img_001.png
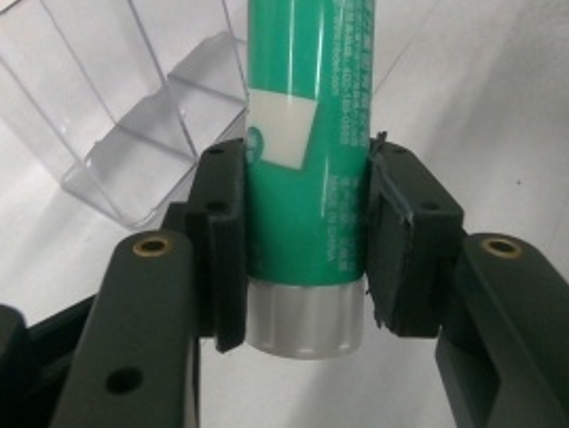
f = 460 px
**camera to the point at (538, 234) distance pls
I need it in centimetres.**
~17.1 centimetres.

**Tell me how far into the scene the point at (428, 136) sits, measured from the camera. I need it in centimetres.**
~20.4 centimetres.

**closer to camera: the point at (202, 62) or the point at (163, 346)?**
The point at (163, 346).

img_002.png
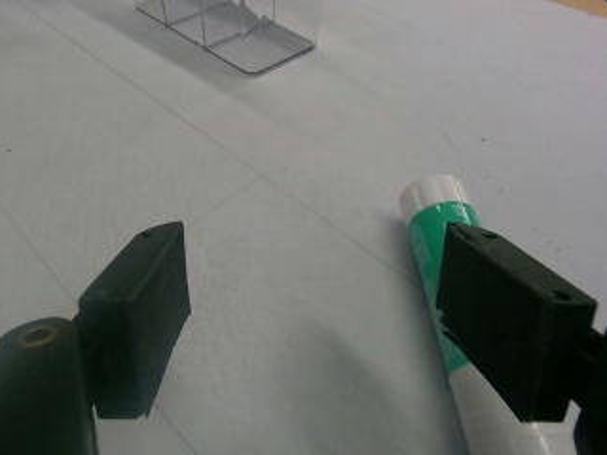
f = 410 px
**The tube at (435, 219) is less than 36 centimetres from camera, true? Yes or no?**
Yes.

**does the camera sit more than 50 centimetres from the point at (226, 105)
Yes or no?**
No.

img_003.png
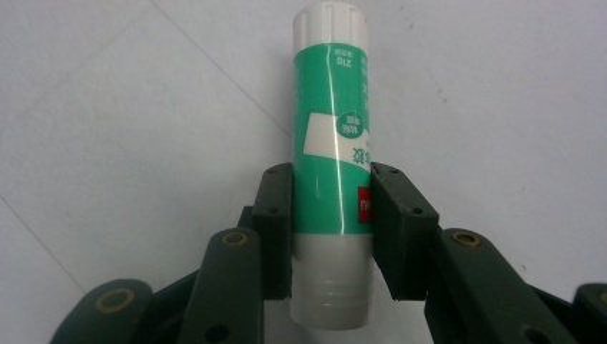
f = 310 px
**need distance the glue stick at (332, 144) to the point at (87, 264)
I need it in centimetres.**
~9.9 centimetres.

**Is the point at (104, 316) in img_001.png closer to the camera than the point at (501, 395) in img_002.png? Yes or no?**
Yes.

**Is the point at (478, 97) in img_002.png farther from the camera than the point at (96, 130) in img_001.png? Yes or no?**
Yes.

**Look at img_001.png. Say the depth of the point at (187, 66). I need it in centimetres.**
~18.1 centimetres.

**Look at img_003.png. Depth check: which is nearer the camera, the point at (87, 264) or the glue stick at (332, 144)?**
The glue stick at (332, 144).

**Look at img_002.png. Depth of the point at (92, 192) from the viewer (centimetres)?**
~17.4 centimetres.

